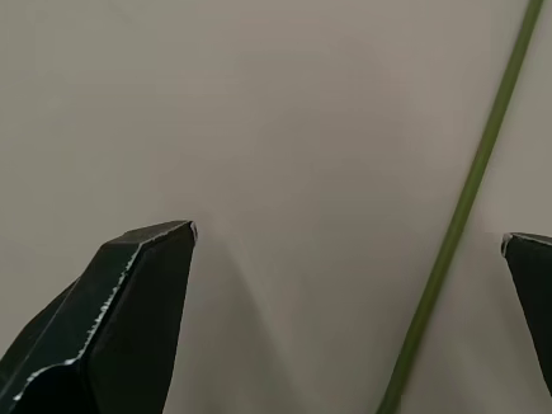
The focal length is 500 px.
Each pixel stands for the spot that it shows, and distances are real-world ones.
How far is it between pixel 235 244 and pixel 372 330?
40mm

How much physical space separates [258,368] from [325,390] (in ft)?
0.055

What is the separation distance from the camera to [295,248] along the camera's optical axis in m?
0.127

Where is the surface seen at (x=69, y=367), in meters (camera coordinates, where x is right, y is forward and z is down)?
(-0.023, 0.057, 0.018)

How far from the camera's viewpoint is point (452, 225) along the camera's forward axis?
0.445 feet

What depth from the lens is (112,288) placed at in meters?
0.066

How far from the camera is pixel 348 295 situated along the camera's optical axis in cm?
12.5

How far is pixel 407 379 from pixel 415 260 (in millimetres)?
30

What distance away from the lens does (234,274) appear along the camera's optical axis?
0.123m

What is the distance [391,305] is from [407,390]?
2.1 cm

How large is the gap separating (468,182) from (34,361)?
12.1 cm

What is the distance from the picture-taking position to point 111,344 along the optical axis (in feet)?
0.205

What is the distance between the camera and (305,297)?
0.405ft

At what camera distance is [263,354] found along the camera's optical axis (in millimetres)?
117

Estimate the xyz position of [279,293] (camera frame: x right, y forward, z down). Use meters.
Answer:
(0.001, 0.123, 0.021)

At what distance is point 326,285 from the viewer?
0.411ft

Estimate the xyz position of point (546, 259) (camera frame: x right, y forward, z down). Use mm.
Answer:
(47, 83, 9)
